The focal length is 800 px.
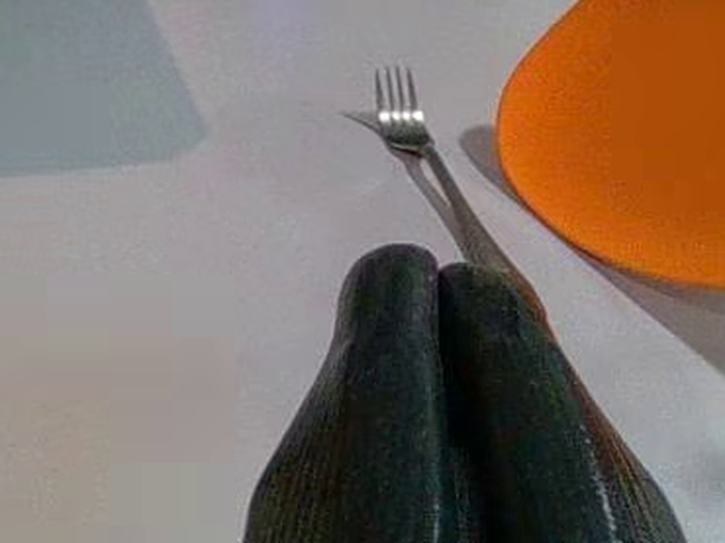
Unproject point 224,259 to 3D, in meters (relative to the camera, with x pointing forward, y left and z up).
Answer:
(0.317, 0.055, 0.005)

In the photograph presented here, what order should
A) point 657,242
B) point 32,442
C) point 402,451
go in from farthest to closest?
point 657,242 → point 32,442 → point 402,451

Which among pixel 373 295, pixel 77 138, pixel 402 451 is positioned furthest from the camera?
pixel 77 138

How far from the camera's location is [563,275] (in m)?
0.324

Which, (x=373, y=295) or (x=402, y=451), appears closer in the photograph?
(x=402, y=451)

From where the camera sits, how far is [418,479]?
6.2 cm

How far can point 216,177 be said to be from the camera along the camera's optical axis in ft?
1.210

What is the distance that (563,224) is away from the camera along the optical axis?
1.156ft

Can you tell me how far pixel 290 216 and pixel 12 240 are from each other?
113mm

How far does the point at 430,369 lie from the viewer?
0.074 m

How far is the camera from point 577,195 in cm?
36.2

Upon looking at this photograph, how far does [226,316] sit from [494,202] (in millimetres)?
144

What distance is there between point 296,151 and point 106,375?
0.566 ft

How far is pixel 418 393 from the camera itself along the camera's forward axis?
0.229ft

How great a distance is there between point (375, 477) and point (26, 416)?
0.208 m

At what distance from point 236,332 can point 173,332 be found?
0.071ft

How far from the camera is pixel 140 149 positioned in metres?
0.385

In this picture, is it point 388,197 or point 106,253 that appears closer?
point 106,253

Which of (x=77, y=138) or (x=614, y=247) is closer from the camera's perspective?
(x=614, y=247)

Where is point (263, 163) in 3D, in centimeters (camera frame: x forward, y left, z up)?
(38.2, 4.7, 5.2)

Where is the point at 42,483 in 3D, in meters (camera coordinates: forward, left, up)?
(0.221, 0.088, -0.058)

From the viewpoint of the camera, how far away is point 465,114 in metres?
0.445

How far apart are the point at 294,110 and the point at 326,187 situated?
83 millimetres
